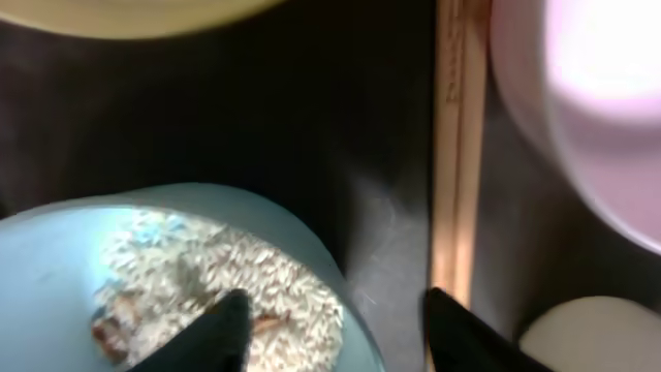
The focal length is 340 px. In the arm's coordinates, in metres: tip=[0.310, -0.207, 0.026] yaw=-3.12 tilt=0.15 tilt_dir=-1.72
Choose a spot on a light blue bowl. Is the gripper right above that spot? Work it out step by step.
Light blue bowl: pixel (62, 257)
Spot straight below the gripper: (328, 250)
Offset right in the picture ≈ -0.084 m
Offset up in the picture ≈ 0.008 m, ignoring height (the point only appears below the landing spot because of the viewpoint)
Picture right, in the arm's axes = (cos(yaw), sin(yaw)) = (cos(-3.12), sin(-3.12)) = (-1.000, -0.022)
Picture up, in the arm's axes = (-sin(yaw), cos(yaw)) = (0.022, -1.000)
Move = offset right × picture right + offset up × picture up = -0.084 × (-1.000, -0.022) + 0.008 × (0.022, -1.000) = (0.084, -0.006) m
Goal = tip + move = (0.310, -0.207) + (0.084, -0.006) = (0.394, -0.213) m
Length of the move = √(0.084² + (-0.006)²) = 0.084 m
Lined up (within 0.02 m)? 0.084 ≥ 0.02, so no
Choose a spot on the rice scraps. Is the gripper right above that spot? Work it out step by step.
Rice scraps: pixel (207, 274)
Spot straight below the gripper: (328, 250)
Offset right in the picture ≈ -0.045 m
Offset up in the picture ≈ -0.007 m
Picture right, in the arm's axes = (cos(yaw), sin(yaw)) = (cos(-3.12), sin(-3.12)) = (-1.000, -0.022)
Picture up, in the arm's axes = (-sin(yaw), cos(yaw)) = (0.022, -1.000)
Move = offset right × picture right + offset up × picture up = -0.045 × (-1.000, -0.022) + (-0.007) × (0.022, -1.000) = (0.045, 0.008) m
Goal = tip + move = (0.310, -0.207) + (0.045, 0.008) = (0.355, -0.199) m
Length of the move = √(0.045² + 0.008²) = 0.046 m
Lined up (within 0.02 m)? 0.046 ≥ 0.02, so no
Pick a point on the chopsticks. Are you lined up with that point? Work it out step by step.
Chopsticks: pixel (453, 155)
Spot straight below the gripper: (328, 250)
Offset right in the picture ≈ 0.042 m
Offset up in the picture ≈ 0.037 m
Picture right, in the arm's axes = (cos(yaw), sin(yaw)) = (cos(-3.12), sin(-3.12)) = (-1.000, -0.022)
Picture up, in the arm's axes = (-sin(yaw), cos(yaw)) = (0.022, -1.000)
Move = offset right × picture right + offset up × picture up = 0.042 × (-1.000, -0.022) + 0.037 × (0.022, -1.000) = (-0.041, -0.038) m
Goal = tip + move = (0.310, -0.207) + (-0.041, -0.038) = (0.269, -0.245) m
Length of the move = √((-0.041)² + (-0.038)²) = 0.056 m
Lined up (within 0.02 m)? 0.056 ≥ 0.02, so no
